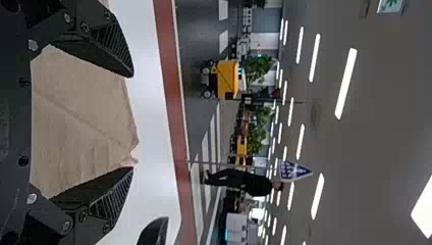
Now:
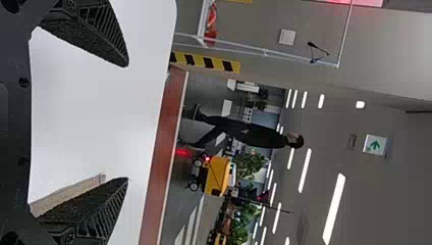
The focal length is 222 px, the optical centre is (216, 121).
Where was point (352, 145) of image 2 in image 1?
[365, 12]
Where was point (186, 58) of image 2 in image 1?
out of view
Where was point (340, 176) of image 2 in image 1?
[352, 50]
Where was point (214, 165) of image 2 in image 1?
[222, 69]
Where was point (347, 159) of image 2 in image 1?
[359, 31]
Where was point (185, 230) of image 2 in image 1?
[209, 134]
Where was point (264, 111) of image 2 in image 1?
[265, 8]
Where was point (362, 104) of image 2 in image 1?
out of view
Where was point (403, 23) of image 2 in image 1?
out of view
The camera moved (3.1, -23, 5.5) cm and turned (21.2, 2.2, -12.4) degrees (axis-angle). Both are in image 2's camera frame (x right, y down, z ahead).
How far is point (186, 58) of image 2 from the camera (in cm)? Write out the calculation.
Same point in image 1: out of view, so can't triangulate
Depth by eye ≈ 214.3 cm
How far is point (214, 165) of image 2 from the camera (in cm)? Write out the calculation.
Same point in image 1: (222, 69)
Lens distortion: small
Corrected for the turn = (222, 69) rotated by (-21.2, -2.2, 12.4) degrees = (215, 153)
Parallax in y = 153 - 165 = -12 px
Pixels from centre = 153 - 121 = 32 px
Depth = (focal length · move down - pixels from centre · move ahead) / parallax = (222 · (-23) - 32 · 5.5) / (-12) = (-5106 - 176) / (-12) = -5282 / (-12) = 440.2 cm
